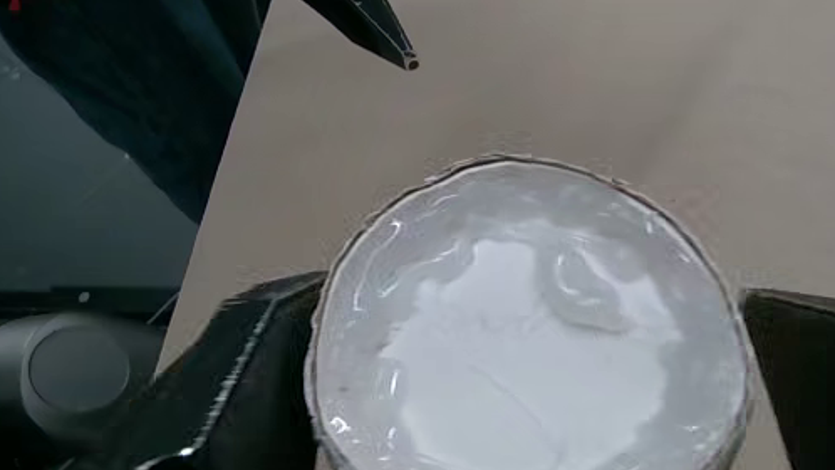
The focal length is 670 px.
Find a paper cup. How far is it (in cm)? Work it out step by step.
Position in the image: (532, 366)
Endpoints: (317, 310), (748, 406)
Span in pixels = sqrt((748 - 317)^2 + (406 - 310)^2) = 442 px
Real span: about 5.7 cm
Depth = focal length * real span / span in pixels = 670 * 5.7 / 442 = 8.6 cm
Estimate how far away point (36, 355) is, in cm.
39.8
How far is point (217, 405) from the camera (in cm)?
6.2
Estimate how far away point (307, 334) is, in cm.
8.7
